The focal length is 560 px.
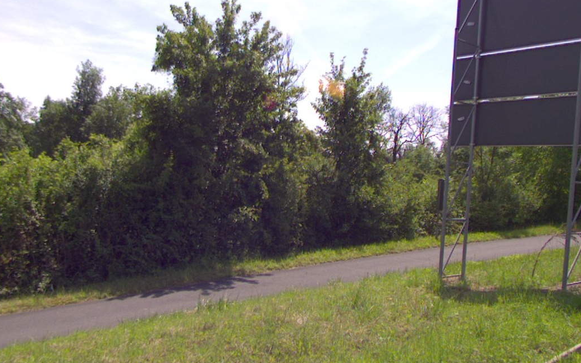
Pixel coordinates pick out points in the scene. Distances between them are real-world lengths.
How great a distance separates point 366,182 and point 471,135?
7.53 metres

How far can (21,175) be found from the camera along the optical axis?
10.8 metres

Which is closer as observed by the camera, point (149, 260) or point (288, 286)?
point (288, 286)

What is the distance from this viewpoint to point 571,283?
28.1 ft

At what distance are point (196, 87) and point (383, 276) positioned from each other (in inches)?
244

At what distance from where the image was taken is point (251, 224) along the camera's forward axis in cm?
1387

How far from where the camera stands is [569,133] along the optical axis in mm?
9042

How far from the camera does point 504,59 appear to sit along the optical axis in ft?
32.7

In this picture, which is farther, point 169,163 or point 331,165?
point 331,165

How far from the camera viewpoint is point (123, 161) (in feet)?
42.3

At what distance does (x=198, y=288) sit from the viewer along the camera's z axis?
1112cm

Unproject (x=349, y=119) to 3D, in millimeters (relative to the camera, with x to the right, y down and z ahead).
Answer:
(1849, -1900, 17980)

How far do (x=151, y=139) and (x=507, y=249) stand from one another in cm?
1009

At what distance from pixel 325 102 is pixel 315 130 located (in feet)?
9.74

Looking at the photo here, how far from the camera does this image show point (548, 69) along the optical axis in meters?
9.34

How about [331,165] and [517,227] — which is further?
[517,227]

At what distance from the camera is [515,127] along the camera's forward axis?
9.70m

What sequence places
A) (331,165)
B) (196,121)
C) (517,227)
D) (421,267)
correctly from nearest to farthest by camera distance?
1. (421,267)
2. (196,121)
3. (331,165)
4. (517,227)

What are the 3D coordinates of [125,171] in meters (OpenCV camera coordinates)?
(-3.81, -0.21, 12.56)

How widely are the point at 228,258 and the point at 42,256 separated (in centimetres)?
433

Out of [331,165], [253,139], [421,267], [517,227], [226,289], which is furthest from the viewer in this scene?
[517,227]

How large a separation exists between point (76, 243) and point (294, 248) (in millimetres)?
6207

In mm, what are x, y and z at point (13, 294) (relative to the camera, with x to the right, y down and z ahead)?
(-5346, 2105, 10314)
